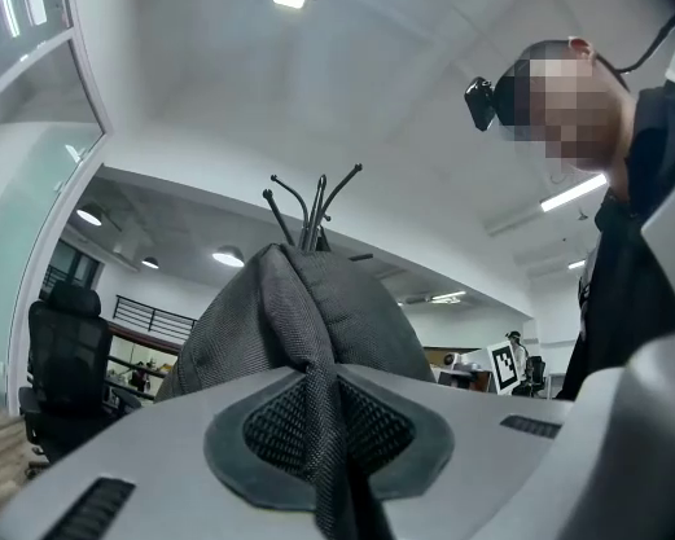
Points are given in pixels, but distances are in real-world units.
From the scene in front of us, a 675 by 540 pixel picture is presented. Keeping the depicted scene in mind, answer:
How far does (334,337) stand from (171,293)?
7112mm

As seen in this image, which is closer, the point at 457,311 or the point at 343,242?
the point at 343,242

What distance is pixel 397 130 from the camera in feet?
6.949

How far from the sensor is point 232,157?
1509 mm

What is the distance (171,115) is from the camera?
125.1cm

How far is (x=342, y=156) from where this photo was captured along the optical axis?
81.75 inches

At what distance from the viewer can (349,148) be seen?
2146mm

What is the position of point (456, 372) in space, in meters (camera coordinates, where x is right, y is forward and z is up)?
(0.169, 0.237, -0.143)

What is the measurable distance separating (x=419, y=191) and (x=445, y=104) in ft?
3.735

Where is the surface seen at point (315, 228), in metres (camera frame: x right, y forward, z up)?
(-0.060, 0.528, 0.114)

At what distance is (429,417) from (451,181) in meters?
3.426

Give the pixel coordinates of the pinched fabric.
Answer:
[325,455]

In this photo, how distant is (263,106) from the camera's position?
170.1 centimetres

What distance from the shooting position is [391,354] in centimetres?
12.3

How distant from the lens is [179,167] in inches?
49.12

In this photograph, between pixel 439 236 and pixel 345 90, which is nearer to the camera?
pixel 345 90

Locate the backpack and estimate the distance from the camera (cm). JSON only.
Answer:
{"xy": [301, 311], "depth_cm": 11.2}

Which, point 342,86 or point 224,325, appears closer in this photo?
point 224,325

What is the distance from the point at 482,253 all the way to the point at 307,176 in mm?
3129
